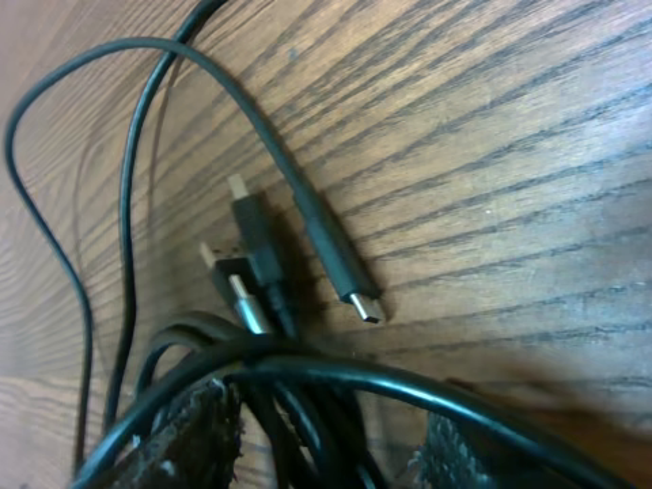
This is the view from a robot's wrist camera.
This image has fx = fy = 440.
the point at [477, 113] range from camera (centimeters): 9
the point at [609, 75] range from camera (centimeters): 8
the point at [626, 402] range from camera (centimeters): 7
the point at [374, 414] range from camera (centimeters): 11
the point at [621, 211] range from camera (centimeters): 8
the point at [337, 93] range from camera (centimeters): 12
